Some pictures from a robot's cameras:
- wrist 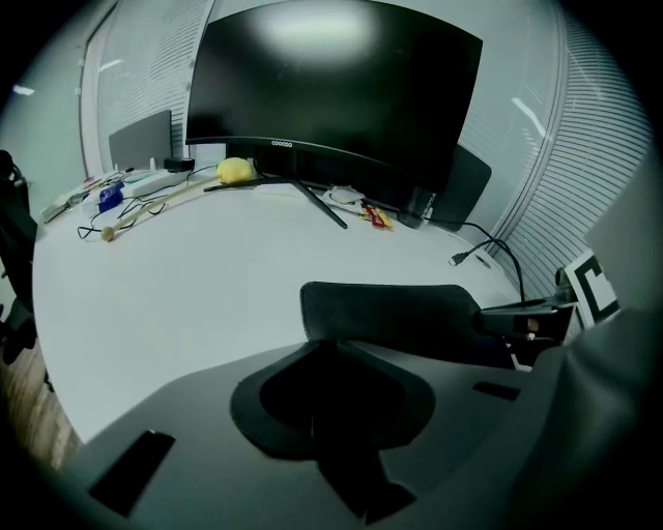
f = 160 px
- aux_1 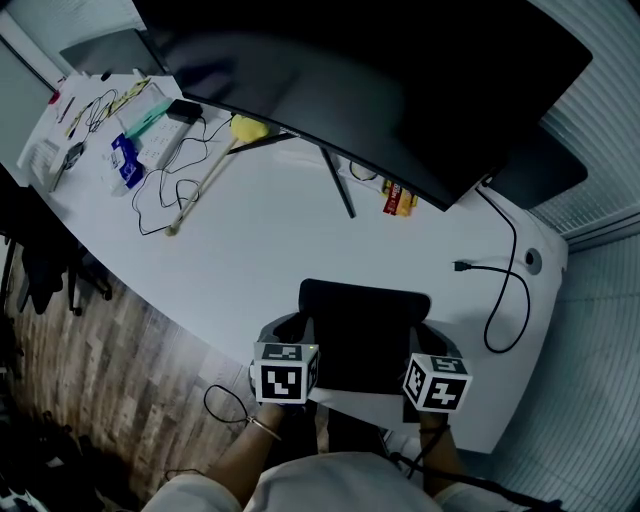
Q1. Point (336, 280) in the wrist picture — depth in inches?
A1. ~6.8in.

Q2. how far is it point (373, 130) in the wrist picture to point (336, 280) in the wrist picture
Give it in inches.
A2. ~10.0in.

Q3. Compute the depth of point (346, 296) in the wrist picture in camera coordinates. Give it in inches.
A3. ~6.0in.

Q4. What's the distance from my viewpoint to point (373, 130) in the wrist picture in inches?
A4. ~8.2in.

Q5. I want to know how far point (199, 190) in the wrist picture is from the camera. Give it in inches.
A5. ~10.5in.

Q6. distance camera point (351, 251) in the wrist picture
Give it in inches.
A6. ~8.7in.

